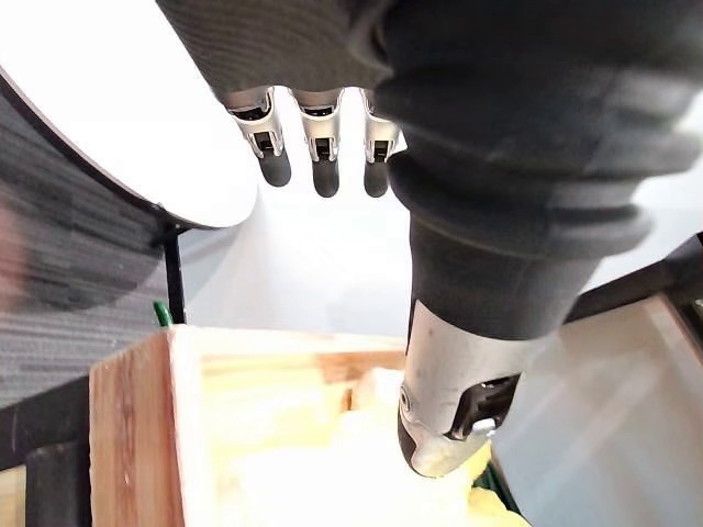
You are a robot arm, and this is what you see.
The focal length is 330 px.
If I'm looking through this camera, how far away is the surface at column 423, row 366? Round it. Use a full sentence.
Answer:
The surface at column 423, row 366 appears at a camera distance of 0.10m.
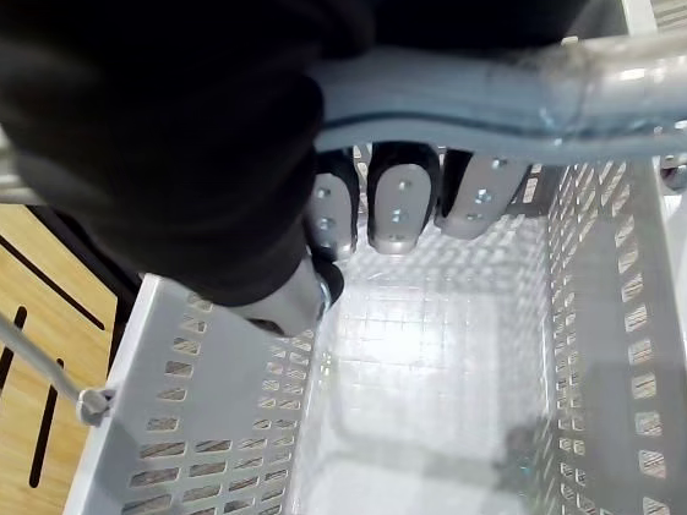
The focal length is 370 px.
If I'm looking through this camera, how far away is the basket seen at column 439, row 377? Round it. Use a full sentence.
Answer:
The basket seen at column 439, row 377 appears at a camera distance of 0.34m.
